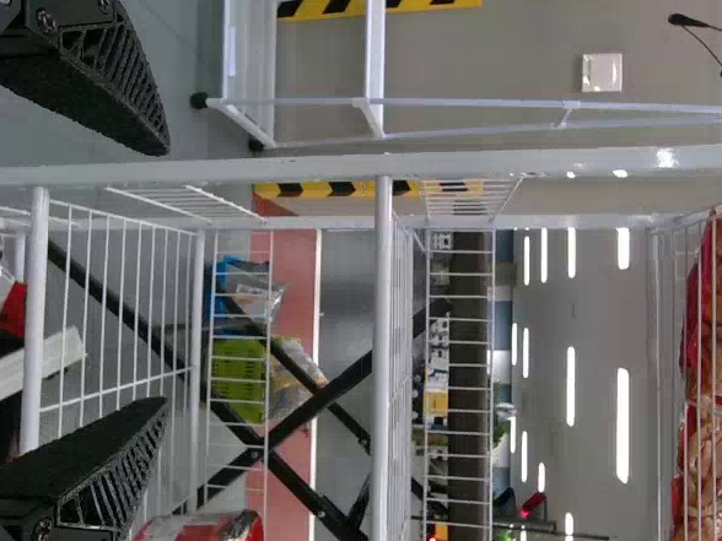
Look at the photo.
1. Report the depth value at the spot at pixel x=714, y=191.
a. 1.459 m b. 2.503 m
a.
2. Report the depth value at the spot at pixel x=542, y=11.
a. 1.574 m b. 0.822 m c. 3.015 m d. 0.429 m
a.
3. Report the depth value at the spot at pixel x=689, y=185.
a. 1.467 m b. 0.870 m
a.
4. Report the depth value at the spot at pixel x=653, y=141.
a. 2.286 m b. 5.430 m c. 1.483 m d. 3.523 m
c.
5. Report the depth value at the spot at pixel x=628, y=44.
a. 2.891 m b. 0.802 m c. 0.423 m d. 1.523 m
d.
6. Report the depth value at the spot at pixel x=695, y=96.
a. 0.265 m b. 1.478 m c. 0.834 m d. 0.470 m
b.
